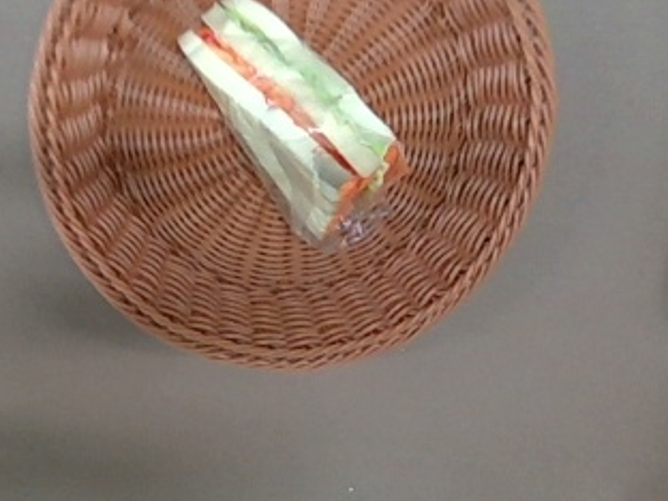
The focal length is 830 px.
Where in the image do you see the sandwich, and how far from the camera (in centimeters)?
(290, 146), 41.2 centimeters

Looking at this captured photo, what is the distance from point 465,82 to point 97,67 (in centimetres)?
22.0

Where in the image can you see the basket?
[155,236]

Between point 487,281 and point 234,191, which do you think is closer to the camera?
point 234,191

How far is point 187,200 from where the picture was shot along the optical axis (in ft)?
1.672

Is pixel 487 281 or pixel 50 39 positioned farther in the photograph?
pixel 487 281

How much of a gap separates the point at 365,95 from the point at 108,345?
0.235 m

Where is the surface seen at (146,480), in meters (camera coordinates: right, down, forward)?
(-0.135, 0.166, 0.582)

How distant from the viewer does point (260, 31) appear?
1.490ft

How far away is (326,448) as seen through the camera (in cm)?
59.3

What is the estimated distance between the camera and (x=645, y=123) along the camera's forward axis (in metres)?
0.554

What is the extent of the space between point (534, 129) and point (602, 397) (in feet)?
0.737

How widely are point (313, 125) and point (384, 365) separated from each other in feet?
0.729

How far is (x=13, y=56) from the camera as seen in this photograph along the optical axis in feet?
1.587

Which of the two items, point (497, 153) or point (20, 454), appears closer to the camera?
point (497, 153)

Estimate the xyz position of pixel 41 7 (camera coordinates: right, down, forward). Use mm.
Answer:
(-174, -145, 478)

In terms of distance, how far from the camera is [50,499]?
22.65 inches

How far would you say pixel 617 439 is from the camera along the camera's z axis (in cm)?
62.2

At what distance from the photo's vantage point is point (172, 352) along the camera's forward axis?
1.820ft
